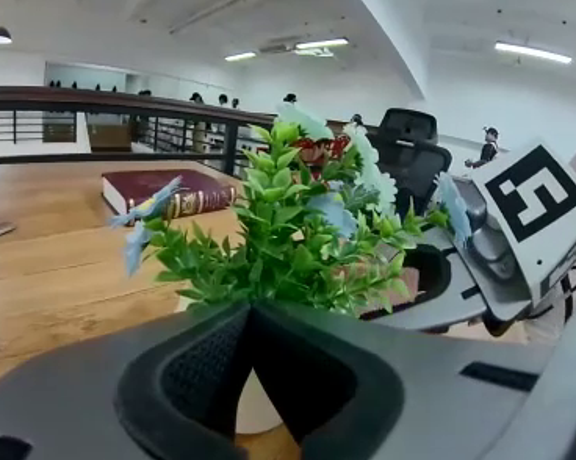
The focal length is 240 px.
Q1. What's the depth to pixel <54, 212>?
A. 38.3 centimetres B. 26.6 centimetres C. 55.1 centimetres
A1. B

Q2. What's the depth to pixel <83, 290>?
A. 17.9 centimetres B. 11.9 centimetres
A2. A

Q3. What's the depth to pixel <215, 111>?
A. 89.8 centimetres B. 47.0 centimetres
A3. A

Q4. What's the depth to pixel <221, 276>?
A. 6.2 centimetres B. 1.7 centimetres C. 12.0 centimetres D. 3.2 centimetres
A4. C

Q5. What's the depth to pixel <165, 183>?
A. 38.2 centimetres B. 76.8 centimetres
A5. A

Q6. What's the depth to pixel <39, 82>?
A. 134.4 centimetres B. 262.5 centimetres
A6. B

